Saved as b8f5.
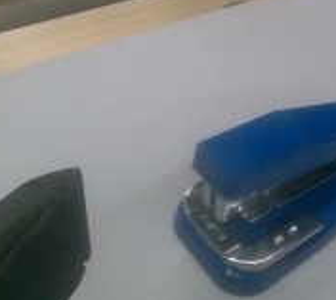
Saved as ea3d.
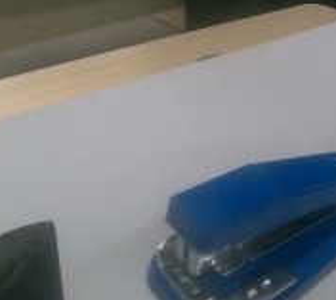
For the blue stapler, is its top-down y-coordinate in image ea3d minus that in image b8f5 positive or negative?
Positive
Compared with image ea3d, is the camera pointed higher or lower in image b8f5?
Lower
